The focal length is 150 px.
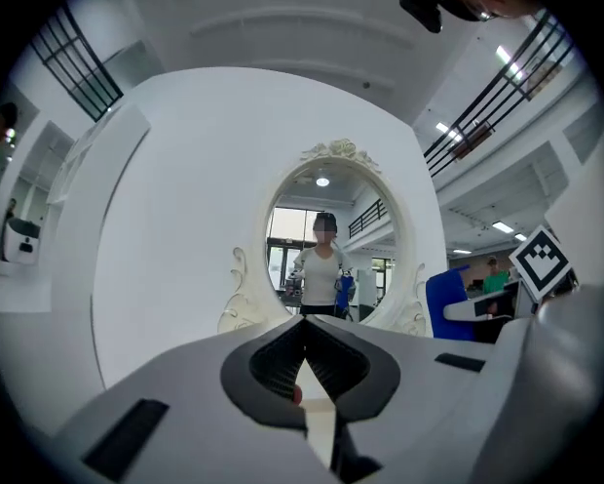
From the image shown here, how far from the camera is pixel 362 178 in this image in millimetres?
507

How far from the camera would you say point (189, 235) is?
394 millimetres

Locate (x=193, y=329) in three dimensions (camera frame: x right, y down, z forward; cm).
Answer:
(-31.6, 25.3, 33.2)

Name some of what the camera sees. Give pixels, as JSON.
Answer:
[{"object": "mirror", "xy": [325, 244]}]

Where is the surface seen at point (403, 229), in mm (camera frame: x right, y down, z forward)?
(342, -42, 438)

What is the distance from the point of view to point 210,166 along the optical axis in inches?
17.83

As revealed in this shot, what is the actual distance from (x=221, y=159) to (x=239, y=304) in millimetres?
498

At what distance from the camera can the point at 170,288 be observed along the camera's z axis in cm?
35.7

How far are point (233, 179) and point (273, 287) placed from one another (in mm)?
365

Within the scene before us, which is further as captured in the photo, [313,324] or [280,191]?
[280,191]

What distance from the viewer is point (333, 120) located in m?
0.557

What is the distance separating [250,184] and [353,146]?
14.99 inches

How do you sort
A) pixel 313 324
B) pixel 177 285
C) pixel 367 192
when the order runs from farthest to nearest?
pixel 367 192
pixel 177 285
pixel 313 324

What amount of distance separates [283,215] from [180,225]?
347mm

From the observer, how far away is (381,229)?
46.9 centimetres

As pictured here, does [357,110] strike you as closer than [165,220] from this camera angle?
No

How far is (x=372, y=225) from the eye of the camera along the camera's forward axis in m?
0.479

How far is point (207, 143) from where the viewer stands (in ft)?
1.569
